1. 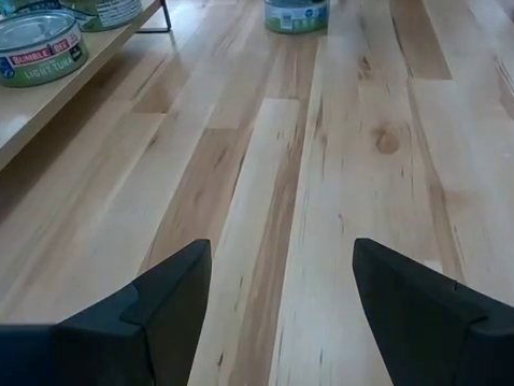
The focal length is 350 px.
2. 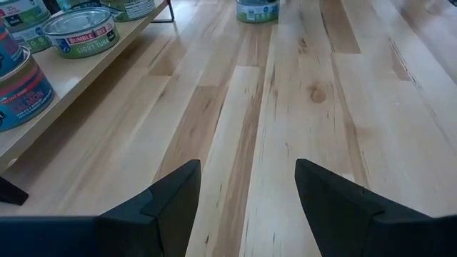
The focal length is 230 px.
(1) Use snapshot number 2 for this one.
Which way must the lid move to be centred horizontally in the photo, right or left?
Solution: Right.
